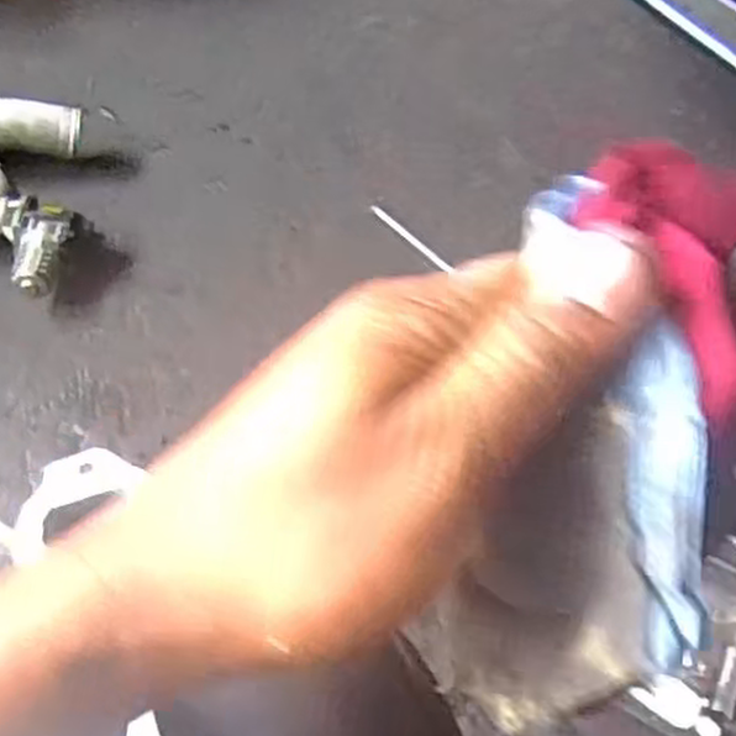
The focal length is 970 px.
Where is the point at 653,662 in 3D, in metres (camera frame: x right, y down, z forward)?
(0.068, 0.071, 0.236)

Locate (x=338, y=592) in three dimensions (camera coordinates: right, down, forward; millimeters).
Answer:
(-6, 48, 205)

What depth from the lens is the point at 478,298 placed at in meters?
0.235

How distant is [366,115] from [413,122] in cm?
7.4

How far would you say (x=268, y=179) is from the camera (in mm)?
1251

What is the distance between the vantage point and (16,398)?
40.31 inches

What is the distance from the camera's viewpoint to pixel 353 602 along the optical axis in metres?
0.206

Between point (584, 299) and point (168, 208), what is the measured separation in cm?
103.2

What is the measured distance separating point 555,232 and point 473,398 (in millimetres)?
45

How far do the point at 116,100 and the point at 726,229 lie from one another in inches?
46.06

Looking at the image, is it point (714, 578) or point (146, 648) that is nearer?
point (146, 648)

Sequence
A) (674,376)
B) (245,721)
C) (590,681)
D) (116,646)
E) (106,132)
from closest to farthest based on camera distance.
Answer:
(116,646), (674,376), (590,681), (245,721), (106,132)

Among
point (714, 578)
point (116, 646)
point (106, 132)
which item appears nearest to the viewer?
point (116, 646)

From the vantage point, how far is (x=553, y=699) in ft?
0.866

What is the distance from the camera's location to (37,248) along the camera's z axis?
1.030 metres

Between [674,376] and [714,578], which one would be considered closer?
[674,376]

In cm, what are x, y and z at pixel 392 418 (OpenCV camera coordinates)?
(0.5, 1.1, 21.2)

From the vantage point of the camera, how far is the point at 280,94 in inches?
51.90

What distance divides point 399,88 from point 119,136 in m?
0.393

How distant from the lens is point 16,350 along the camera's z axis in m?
1.068

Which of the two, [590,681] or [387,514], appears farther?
[590,681]

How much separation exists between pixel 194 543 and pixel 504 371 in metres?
0.079

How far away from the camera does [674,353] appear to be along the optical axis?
8.79 inches
